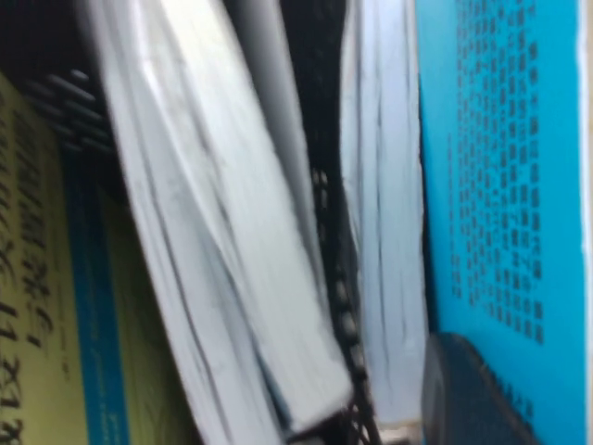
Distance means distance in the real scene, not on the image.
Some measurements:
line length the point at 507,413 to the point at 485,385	0.8 cm
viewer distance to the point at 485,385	8.7 cm
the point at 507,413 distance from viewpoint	7.8 cm
